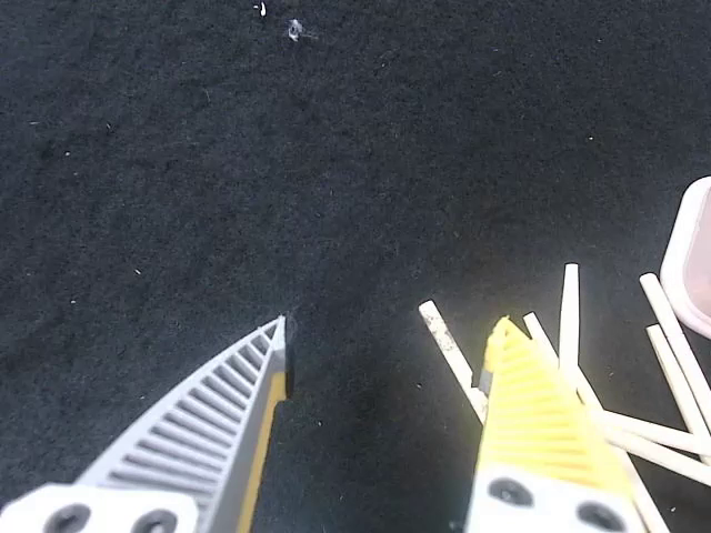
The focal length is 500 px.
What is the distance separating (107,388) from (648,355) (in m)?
0.19

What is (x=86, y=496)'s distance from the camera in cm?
7.0

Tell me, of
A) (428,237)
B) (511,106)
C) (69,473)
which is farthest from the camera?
(511,106)

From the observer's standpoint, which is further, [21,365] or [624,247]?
[624,247]

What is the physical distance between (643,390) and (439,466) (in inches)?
3.13

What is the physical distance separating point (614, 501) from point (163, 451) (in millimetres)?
72

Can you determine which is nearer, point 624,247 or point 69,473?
point 69,473

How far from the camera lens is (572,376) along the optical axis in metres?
0.18

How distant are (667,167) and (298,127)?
0.515ft

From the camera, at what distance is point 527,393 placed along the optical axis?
0.11m

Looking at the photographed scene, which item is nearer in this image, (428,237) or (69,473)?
(69,473)

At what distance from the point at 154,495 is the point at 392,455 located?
0.342 ft

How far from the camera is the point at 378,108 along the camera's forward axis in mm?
211

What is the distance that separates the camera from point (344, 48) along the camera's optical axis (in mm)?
221

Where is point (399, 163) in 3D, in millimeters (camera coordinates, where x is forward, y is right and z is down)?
(202, 22, -39)

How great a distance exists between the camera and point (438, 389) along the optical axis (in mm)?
171

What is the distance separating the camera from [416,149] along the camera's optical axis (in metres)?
0.20

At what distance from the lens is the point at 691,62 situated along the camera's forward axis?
0.24 m

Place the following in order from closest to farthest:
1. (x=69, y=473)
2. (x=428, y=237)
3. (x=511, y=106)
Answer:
1. (x=69, y=473)
2. (x=428, y=237)
3. (x=511, y=106)

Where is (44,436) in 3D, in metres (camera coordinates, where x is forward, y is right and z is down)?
(0.154, -0.091, 0.054)

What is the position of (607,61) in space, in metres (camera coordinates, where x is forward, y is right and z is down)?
(0.235, 0.122, -0.092)

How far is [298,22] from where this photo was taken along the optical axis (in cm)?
22.3

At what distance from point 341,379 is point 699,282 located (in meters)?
0.14
